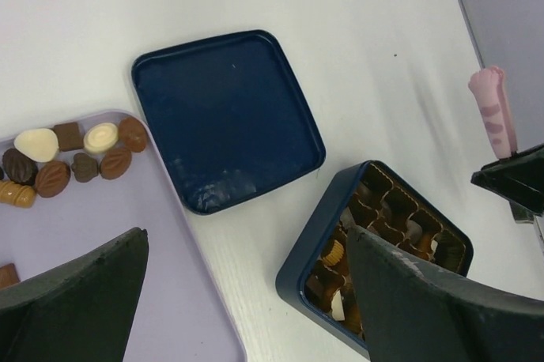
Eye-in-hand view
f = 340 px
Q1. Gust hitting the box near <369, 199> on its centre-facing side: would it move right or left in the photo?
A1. right

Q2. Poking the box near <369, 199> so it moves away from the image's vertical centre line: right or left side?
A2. left

